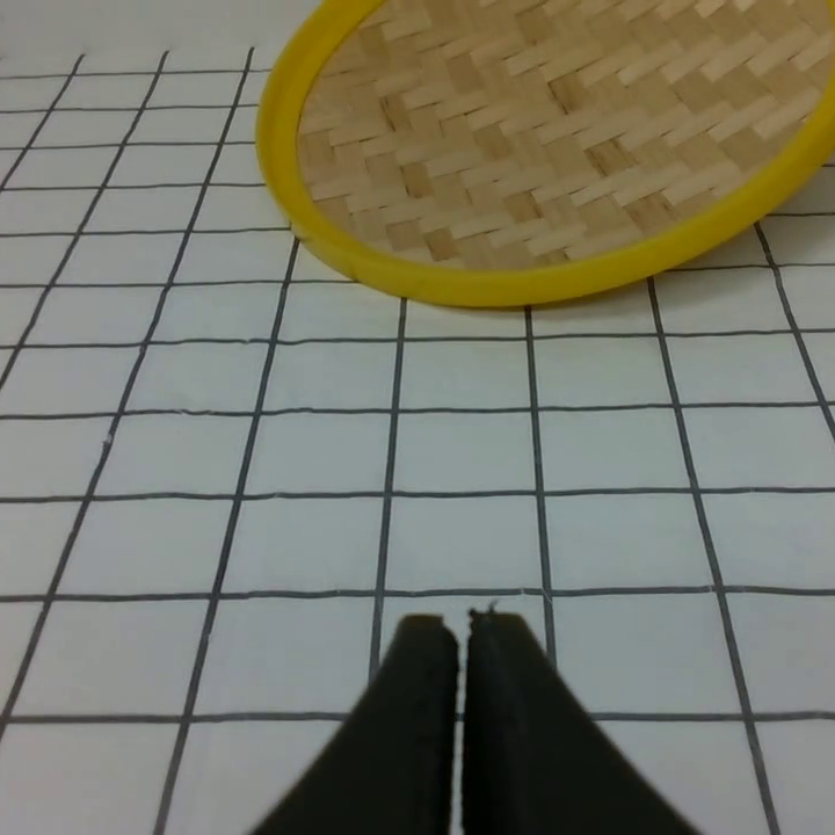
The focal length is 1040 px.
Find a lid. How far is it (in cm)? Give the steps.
Pixel: (563, 140)
Edge pixels: (258, 154), (832, 154)
Size in the image = 832 - 258 = 574 px
Physical size ≈ 23.4 cm
Distance = focal length · physical size / size in the image = 1040 · 23.4 / 574 = 42.4 cm
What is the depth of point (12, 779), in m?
0.259
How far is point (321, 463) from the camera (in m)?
0.338
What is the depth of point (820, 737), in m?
0.260
